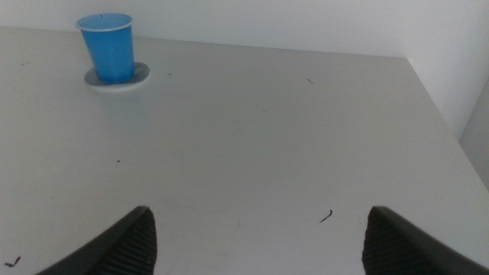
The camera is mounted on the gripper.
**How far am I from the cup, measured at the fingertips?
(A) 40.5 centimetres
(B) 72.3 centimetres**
A

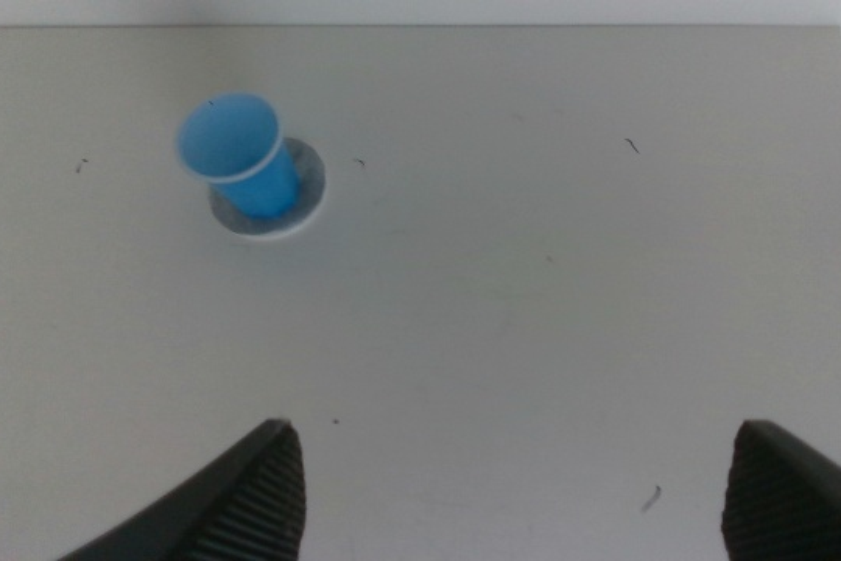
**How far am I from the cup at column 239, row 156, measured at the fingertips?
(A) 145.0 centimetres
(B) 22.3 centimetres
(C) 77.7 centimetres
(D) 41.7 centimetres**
D

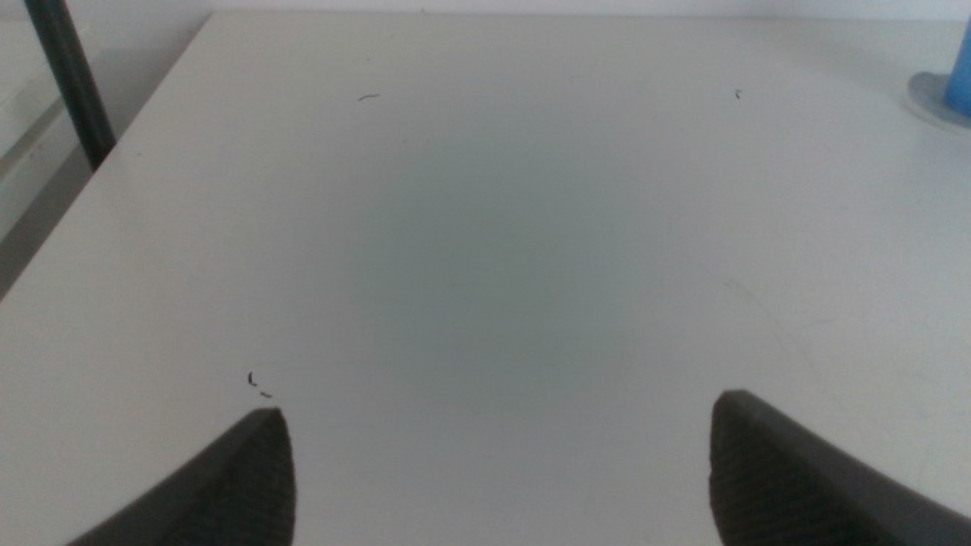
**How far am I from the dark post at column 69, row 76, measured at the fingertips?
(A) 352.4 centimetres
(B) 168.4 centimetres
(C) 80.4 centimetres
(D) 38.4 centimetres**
D

